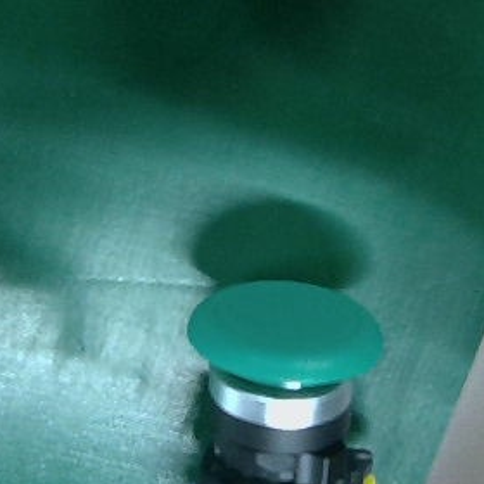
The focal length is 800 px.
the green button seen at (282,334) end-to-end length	3.8 centimetres
